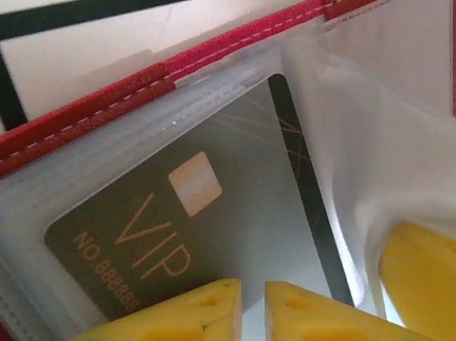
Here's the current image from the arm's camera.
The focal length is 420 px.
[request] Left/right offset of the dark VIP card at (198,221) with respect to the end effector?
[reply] Around 1.2 cm to the left.
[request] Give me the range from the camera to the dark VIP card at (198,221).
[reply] 9.0 cm.
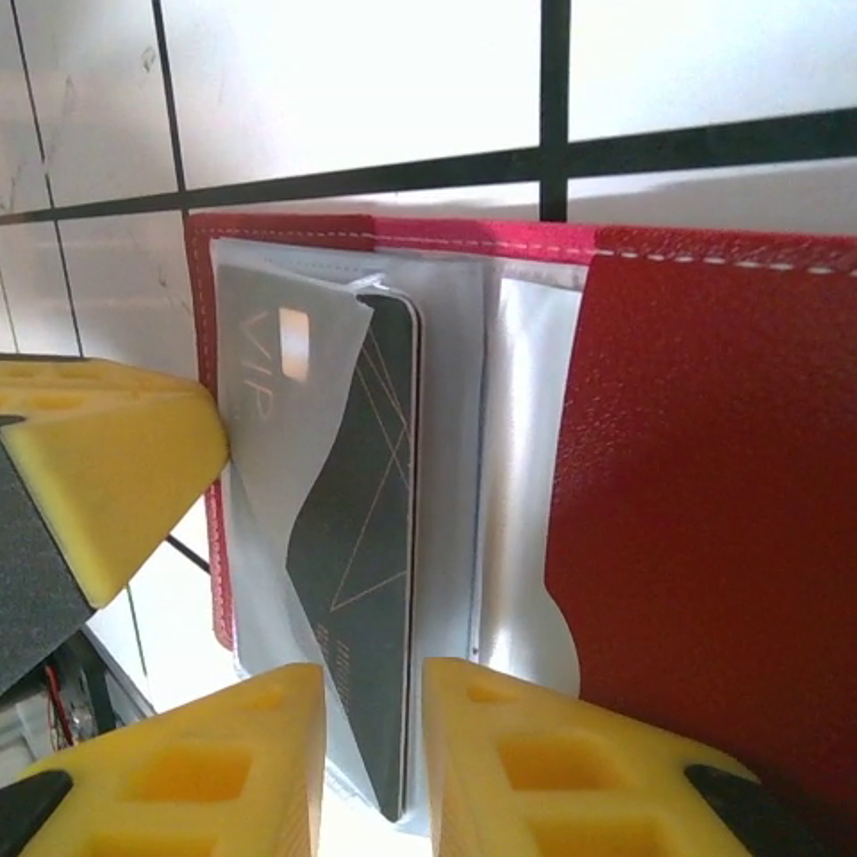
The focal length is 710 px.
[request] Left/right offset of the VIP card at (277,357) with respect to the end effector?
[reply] Around 1.5 cm to the left.
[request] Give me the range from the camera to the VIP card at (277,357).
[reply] 11.5 cm.
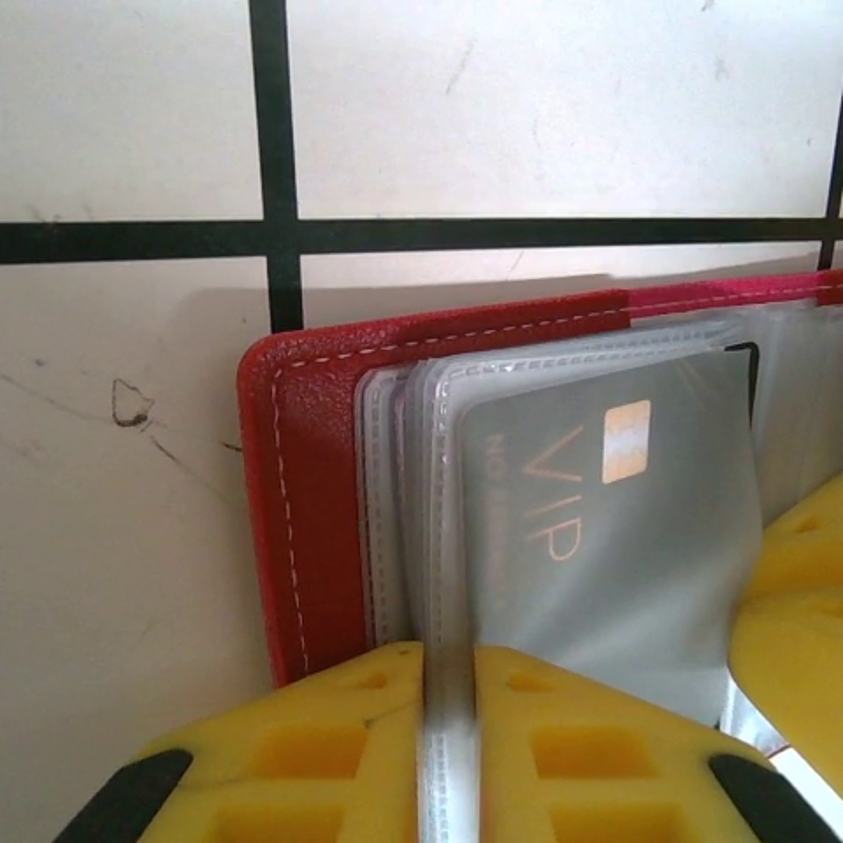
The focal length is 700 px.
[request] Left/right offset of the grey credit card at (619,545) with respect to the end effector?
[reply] Around 2.5 cm to the right.
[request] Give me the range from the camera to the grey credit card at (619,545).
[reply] 10.2 cm.
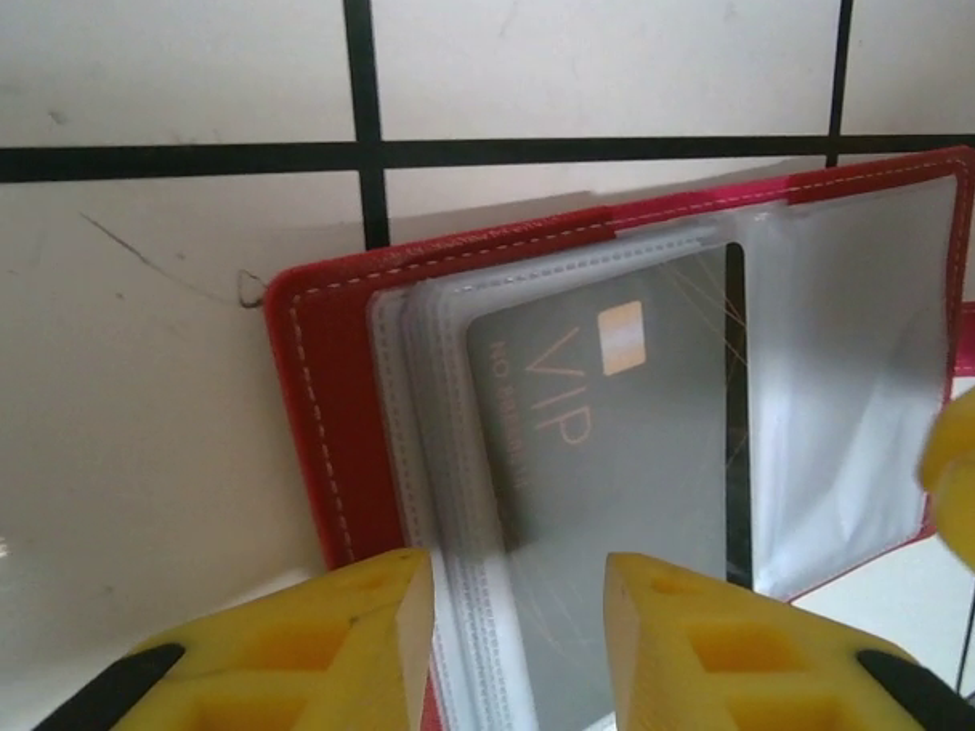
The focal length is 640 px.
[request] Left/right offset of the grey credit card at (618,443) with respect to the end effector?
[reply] Around 1.7 cm to the right.
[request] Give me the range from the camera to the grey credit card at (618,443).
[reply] 10.8 cm.
